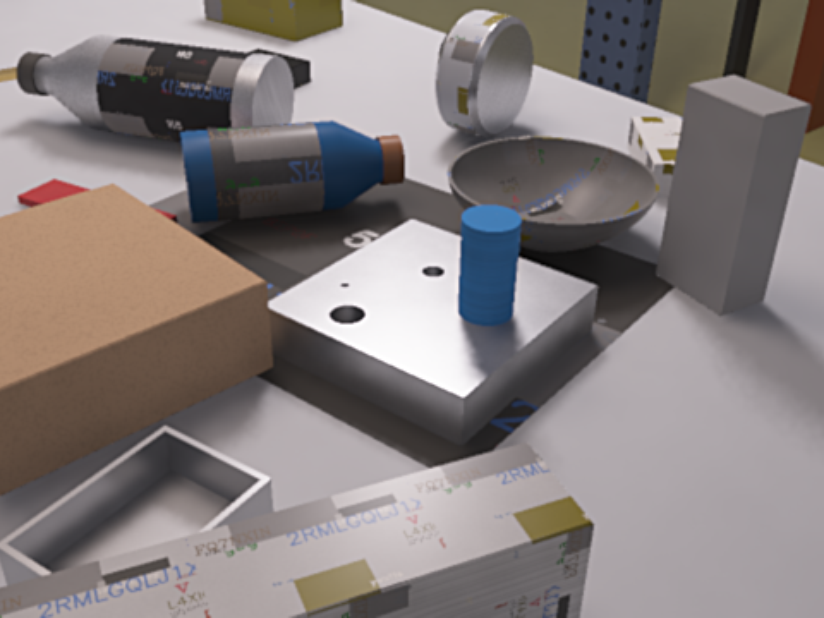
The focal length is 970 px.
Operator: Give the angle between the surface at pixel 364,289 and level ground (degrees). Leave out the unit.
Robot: 0
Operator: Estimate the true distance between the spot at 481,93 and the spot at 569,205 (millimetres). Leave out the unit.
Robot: 116
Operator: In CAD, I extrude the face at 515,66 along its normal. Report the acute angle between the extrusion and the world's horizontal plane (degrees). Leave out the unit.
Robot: 0
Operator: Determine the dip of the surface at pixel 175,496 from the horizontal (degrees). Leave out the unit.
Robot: 0
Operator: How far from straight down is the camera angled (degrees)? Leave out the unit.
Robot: 58
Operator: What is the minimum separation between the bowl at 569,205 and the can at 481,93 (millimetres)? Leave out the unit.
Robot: 66
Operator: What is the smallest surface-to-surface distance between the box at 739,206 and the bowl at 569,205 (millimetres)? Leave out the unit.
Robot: 12
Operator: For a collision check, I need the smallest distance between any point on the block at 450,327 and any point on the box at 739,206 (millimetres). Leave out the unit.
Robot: 66
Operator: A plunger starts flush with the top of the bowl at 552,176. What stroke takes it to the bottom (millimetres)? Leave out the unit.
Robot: 34
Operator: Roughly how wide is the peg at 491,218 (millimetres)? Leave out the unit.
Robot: 26
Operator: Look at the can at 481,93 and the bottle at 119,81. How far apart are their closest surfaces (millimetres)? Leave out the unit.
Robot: 98
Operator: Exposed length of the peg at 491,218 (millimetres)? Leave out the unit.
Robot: 48
